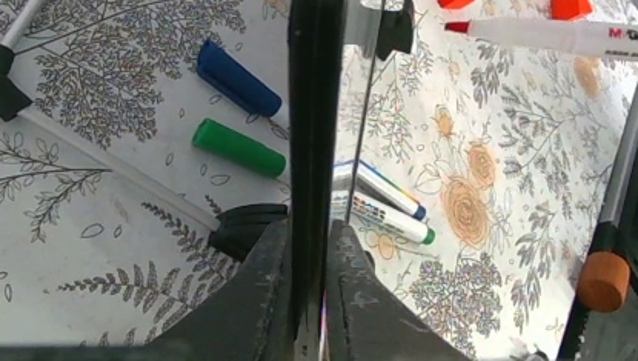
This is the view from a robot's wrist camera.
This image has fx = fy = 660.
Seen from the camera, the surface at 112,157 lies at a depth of 23.7 centimeters.
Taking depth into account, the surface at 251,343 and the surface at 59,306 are 14.9 centimeters apart.
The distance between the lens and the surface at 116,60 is 24.9 centimeters.
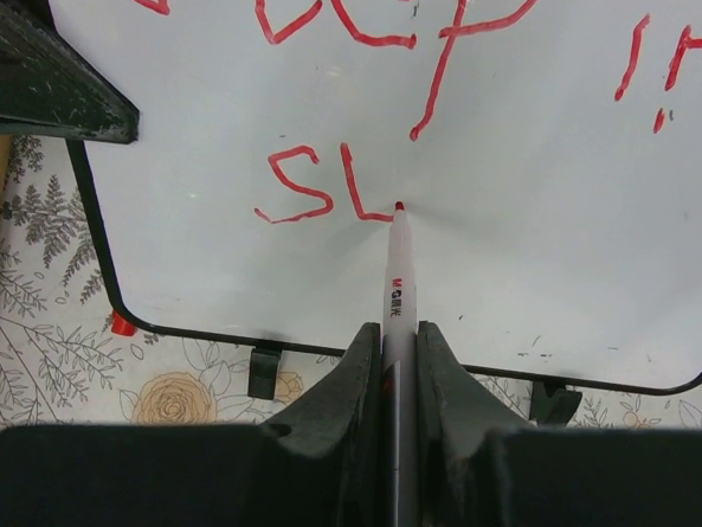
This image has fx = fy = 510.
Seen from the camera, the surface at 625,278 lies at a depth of 21.0 centimeters.
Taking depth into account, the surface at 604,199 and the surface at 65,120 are 18.8 centimeters apart.
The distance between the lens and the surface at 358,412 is 8.4 centimeters.
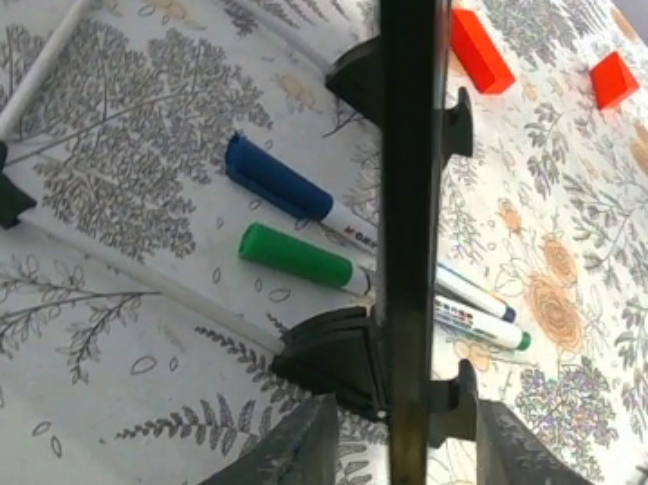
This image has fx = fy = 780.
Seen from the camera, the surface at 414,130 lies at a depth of 6.6 centimeters.
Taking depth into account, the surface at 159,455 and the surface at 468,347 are 15.0 centimeters apart.
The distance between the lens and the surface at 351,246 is 29.8 centimeters.
